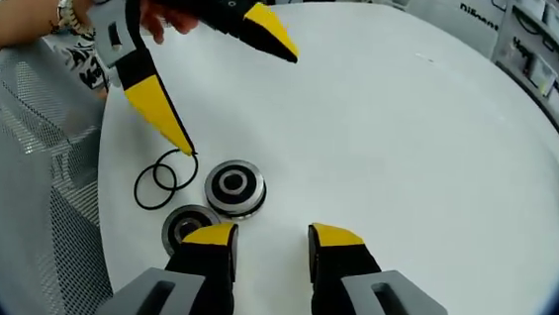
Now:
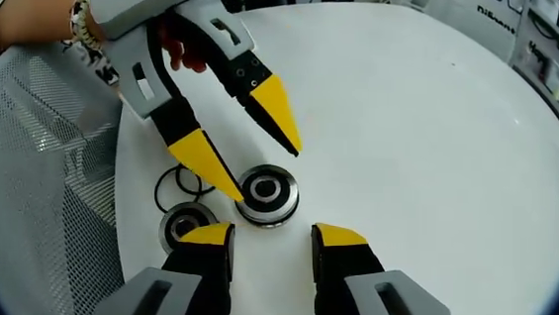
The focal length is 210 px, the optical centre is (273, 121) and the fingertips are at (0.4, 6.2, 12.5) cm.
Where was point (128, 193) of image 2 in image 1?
[110, 191]
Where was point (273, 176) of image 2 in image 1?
[241, 171]
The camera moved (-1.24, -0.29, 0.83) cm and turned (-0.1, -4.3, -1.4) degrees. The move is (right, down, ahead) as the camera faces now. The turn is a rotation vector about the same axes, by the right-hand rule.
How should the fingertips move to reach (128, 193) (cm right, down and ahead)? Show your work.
Match in image 1: (110, 191)
Lens distortion: too large to triangulate
Depth by eye ≈ 14.3 cm
Right of the camera ≈ -12.7 cm
Down from the camera ≈ 6.3 cm
From the fingertips = (right, down, depth) - fingertips = (-12.7, 6.3, 14.3) - (0.4, 6.2, 12.5) = (-13.1, 0.1, 1.8) cm
Between the fingers? no
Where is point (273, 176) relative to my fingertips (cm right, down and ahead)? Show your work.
Match in image 1: (241, 171)
Lens distortion: small
Corrected for the turn = (241, 171) rotated by (0.1, 4.3, 1.4) degrees = (256, 170)
Parallax in x = 256 - 273 = -17 px
Pixels from centre = 256 - 273 = -17 px
Depth = (focal length · move right - pixels from centre · move ahead) / parallax = (210 · (-1.24) - (-17) · 0.83) / (-17) = (-260.4 - (-14.11)) / (-17) = -246.29 / (-17) = 14.5 cm
Right of the camera = (x - centre x) · depth / focal length = (273 - 273) · 14.5 / 210 = 0.0 cm
Down from the camera = (y - centre y) · depth / focal length = (176 - 121) · 14.5 / 210 = 3.8 cm
From the fingertips = (right, down, depth) - fingertips = (0.0, 3.8, 14.5) - (0.4, 6.2, 12.5) = (-0.4, -2.4, 2.0) cm
Between the fingers? no
